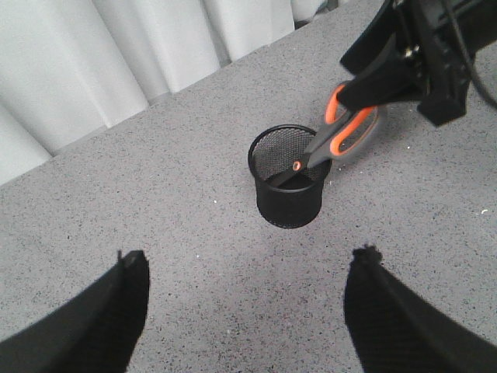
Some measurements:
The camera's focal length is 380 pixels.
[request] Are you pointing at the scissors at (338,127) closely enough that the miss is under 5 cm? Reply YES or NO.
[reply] NO
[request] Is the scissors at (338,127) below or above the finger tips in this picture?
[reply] In the picture, the scissors at (338,127) is above the finger tips.
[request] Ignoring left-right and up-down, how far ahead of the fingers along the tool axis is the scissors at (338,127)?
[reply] 0.271 m ahead.
